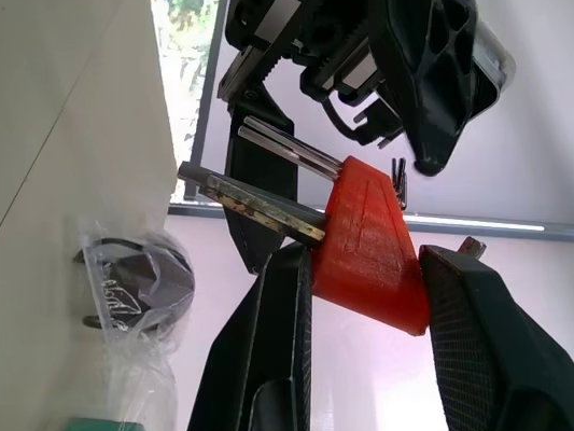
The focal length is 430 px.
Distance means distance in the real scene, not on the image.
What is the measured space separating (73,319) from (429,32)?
1.384 ft

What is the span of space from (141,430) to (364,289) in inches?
16.32

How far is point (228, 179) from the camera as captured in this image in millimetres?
102

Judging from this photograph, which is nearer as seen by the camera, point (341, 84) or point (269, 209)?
point (269, 209)

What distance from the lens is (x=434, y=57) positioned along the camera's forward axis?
0.305ft

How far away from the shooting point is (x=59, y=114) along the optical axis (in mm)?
395

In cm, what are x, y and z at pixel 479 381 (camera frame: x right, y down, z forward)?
(2.9, 2.5, 6.3)

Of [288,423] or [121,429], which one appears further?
[121,429]

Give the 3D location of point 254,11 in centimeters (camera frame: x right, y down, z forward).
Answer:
(-1.0, -6.2, 13.1)

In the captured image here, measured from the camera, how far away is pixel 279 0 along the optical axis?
126 mm

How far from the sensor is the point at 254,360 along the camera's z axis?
0.062 meters

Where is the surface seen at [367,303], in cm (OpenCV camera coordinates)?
(1.8, 2.0, 9.3)

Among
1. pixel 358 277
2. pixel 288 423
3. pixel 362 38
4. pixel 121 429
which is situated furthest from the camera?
pixel 121 429

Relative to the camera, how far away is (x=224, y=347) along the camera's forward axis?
0.216 feet

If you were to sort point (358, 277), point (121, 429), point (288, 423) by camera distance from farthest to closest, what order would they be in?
point (121, 429)
point (358, 277)
point (288, 423)

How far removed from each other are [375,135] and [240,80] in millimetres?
67

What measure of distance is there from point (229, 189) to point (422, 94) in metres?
0.048

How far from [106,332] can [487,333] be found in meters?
0.380

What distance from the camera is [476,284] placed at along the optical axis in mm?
73

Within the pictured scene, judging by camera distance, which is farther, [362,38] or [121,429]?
[121,429]

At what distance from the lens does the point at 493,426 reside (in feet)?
0.196

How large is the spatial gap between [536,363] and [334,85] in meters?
0.116

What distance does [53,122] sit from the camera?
0.385 m
